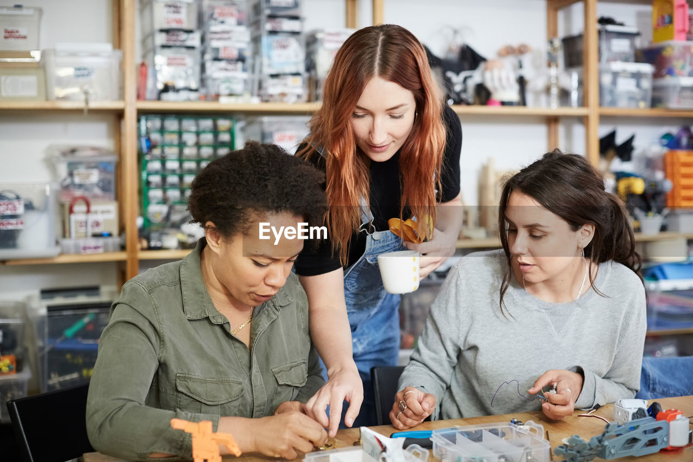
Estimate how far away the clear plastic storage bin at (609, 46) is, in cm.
285.4
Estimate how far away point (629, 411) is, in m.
1.096
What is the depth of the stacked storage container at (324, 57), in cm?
248.4
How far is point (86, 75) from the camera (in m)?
2.279
